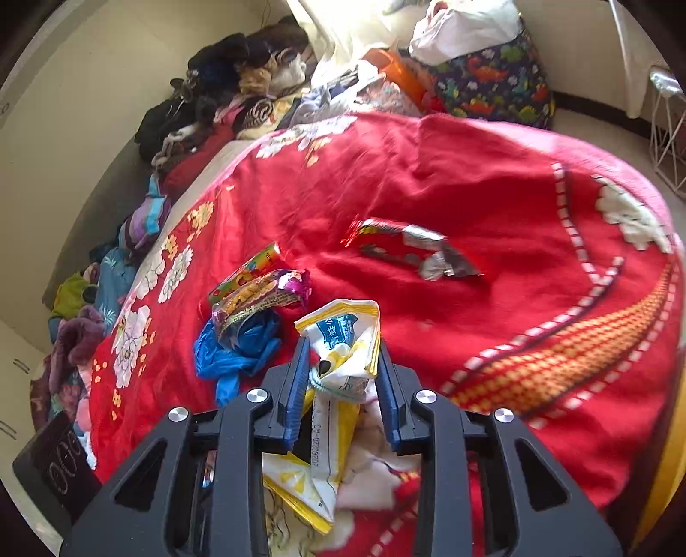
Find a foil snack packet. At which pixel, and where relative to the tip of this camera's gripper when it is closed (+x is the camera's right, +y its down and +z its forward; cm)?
(257, 295), offset (-5.8, -2.7, 4.2)

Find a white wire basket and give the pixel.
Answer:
[669, 142]

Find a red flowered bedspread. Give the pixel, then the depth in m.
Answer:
(471,180), 0.148 m

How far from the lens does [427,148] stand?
17.4 centimetres

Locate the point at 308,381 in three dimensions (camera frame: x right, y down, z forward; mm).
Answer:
(-14, 42, 105)

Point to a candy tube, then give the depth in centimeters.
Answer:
(244, 274), 19.4 centimeters

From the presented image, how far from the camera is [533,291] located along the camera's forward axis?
11.4cm

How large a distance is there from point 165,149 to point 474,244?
1695 millimetres

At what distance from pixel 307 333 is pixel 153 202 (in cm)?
138.3

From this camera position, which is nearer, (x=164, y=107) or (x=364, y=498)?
(x=364, y=498)

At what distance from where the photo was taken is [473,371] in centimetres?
10.4

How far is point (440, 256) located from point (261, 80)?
1.601m

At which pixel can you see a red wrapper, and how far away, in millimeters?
(411, 248), 159 millimeters

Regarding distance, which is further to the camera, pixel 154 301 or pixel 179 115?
pixel 179 115

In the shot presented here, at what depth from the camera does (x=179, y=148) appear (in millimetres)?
1166

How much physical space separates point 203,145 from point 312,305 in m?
1.543

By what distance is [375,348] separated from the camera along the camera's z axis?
0.102m

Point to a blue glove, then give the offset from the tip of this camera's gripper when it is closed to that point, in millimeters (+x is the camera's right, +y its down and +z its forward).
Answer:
[236, 351], offset (-74, 12, 38)

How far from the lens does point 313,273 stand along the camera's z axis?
202mm

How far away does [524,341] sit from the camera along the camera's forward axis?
0.335 feet

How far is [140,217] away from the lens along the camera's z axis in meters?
0.930

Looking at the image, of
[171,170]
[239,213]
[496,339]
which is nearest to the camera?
[496,339]

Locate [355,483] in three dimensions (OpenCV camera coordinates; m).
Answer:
(0.006, 0.093, 0.095)
